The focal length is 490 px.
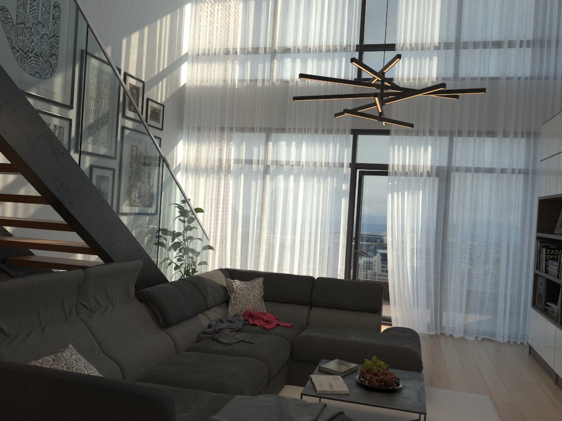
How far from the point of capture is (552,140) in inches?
190

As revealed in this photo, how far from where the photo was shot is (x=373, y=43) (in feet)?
21.0

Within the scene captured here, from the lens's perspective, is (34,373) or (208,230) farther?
(208,230)

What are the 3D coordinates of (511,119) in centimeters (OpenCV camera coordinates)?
(266, -105, 566)

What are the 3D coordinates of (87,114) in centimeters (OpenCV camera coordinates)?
(-122, -61, 309)

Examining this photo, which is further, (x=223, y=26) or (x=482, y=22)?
(x=223, y=26)

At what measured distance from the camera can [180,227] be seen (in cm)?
445

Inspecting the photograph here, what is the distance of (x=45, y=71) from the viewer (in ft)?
8.94

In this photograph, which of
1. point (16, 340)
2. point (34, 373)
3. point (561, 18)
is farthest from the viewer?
point (561, 18)

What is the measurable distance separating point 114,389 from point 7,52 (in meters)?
1.74

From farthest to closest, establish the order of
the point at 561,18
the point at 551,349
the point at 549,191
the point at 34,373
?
the point at 561,18 → the point at 549,191 → the point at 551,349 → the point at 34,373

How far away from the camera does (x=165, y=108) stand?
638cm

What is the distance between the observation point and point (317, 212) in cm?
626

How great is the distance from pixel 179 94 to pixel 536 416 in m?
5.49

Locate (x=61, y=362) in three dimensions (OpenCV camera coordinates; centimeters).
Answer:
(-105, 73, 234)

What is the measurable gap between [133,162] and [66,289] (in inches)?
47.2

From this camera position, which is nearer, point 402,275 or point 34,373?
point 34,373

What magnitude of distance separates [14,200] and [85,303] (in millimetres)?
799

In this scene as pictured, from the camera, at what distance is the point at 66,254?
4713 millimetres

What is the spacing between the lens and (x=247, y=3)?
6534 millimetres

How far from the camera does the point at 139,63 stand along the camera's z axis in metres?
5.74

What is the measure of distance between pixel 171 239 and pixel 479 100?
13.2 feet

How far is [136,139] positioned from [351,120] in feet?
10.8
